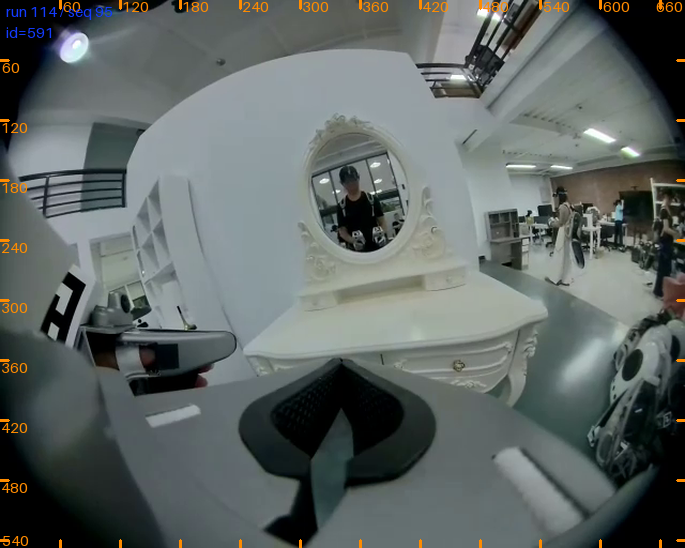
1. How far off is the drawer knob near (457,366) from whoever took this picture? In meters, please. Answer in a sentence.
That's 0.329 metres.
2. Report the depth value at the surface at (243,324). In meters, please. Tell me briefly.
Depth: 1.066 metres.
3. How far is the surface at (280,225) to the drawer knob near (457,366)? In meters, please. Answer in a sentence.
I get 0.909 metres.
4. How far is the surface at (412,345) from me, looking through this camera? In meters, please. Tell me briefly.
Roughly 0.349 metres.
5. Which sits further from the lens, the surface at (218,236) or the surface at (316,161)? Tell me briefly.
the surface at (218,236)
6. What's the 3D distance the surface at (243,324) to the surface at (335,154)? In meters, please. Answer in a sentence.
My estimate is 1.236 metres.
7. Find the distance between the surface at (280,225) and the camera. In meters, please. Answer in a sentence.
The depth is 0.782 metres.
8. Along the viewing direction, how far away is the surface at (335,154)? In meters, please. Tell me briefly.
Around 0.658 metres.
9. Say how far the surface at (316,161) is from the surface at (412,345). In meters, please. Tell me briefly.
Estimated: 0.837 metres.
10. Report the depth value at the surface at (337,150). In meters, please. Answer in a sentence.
I'd say 0.642 metres.
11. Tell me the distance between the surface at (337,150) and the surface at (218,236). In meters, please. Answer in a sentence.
It's about 0.921 metres.
